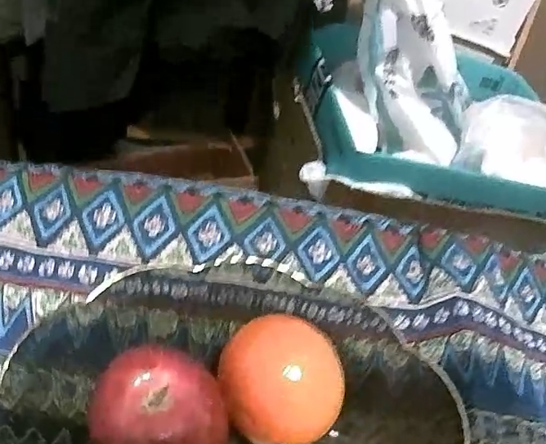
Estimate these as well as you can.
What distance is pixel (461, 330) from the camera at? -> Roughly 29.4 centimeters.
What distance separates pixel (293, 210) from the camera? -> Roughly 35.1 centimeters.
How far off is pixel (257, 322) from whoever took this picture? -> Roughly 24.1 centimeters.
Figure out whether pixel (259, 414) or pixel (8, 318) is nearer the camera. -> Pixel (259, 414).
